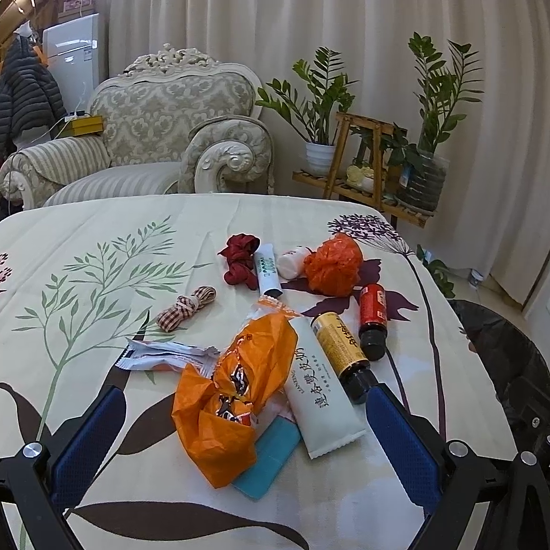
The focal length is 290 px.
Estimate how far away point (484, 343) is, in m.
0.35
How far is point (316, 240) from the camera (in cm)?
34.8
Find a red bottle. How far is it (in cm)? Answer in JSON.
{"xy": [372, 313], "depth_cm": 21.3}
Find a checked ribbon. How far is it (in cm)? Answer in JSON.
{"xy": [187, 308], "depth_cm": 23.1}
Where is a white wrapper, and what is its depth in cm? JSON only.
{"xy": [165, 356], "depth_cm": 19.1}
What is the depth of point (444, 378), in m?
0.18
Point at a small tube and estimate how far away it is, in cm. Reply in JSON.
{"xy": [268, 275], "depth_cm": 26.4}
